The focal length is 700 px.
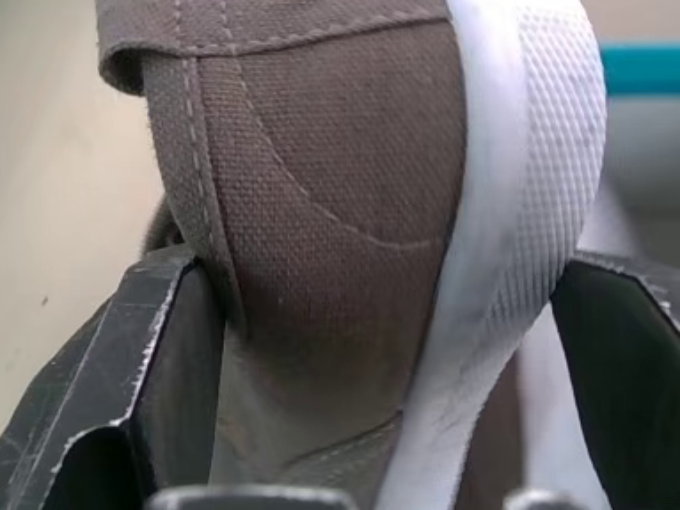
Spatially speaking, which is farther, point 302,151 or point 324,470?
point 324,470

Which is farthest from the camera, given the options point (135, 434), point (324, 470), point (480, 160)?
point (324, 470)

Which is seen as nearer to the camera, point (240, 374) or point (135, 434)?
point (135, 434)

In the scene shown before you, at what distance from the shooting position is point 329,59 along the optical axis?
84 mm

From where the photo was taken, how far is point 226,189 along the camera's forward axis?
0.272 ft

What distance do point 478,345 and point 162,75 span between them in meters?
0.054

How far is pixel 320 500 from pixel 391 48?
53mm

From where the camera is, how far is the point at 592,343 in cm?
8.9

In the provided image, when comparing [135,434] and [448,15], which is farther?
[448,15]

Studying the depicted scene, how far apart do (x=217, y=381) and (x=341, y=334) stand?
1.7 cm

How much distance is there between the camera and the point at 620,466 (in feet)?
0.266

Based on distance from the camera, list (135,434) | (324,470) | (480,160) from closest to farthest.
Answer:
(135,434) → (480,160) → (324,470)

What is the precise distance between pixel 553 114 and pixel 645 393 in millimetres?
34

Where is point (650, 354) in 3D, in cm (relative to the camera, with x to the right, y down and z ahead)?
(3.3, 1.0, 7.4)

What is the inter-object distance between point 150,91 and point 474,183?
41mm

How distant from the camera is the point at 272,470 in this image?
0.384ft

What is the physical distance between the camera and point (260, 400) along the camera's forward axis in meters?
0.104

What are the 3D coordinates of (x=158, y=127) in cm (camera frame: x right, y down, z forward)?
(-2.2, -1.5, 8.4)

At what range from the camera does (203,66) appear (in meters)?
0.083

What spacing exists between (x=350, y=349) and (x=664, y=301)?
0.126 ft

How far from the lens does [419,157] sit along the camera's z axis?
8.4 centimetres

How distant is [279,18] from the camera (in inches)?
3.37

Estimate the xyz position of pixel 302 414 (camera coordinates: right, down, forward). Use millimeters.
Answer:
(-5, 23, 103)
